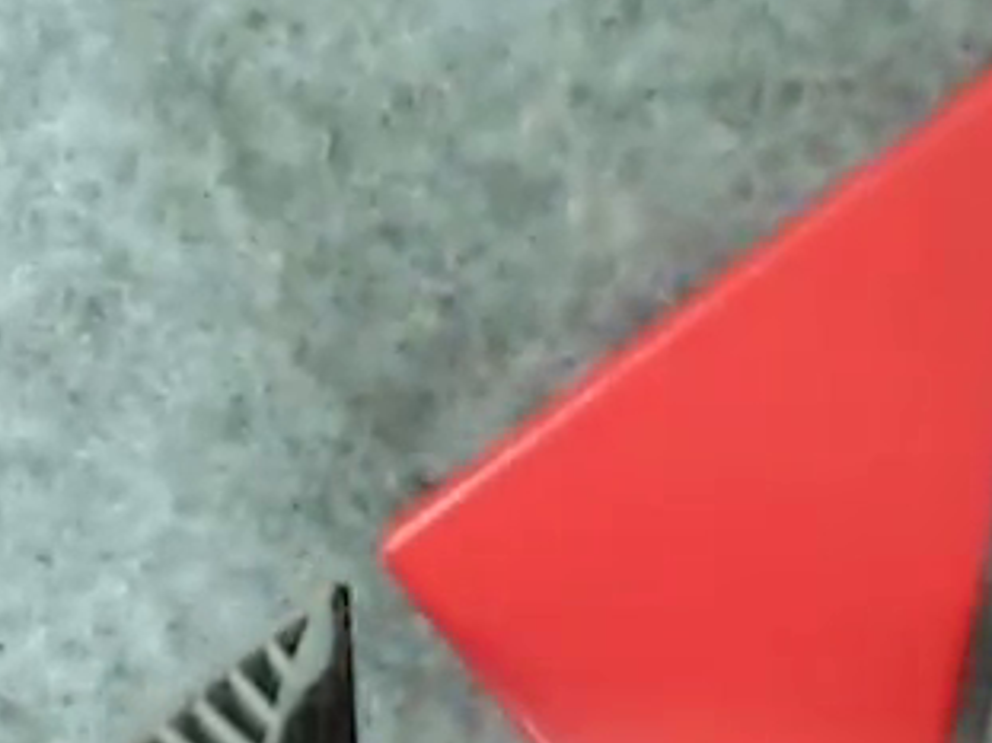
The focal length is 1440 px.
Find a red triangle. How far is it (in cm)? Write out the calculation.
Position in the image: (712, 572)
Opposite edges: (462, 473), (981, 579)
Size in pixels = √((981 − 462)² + (579 − 473)²) = 530 px
Actual size ≈ 4.2 cm
Depth = focal length × actual size ÷ size in pixels = 1440 × 4.2 ÷ 530 = 11.4 cm
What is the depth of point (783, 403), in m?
0.111
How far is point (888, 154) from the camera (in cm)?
11.1
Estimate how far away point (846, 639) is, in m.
0.115
